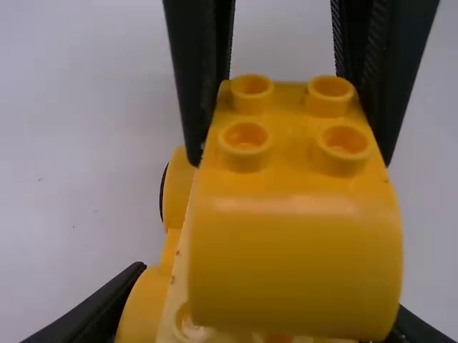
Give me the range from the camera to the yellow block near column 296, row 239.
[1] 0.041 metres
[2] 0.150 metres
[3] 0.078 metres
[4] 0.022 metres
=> 1
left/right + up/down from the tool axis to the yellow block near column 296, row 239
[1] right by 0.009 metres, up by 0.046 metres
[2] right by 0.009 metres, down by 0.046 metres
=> 1
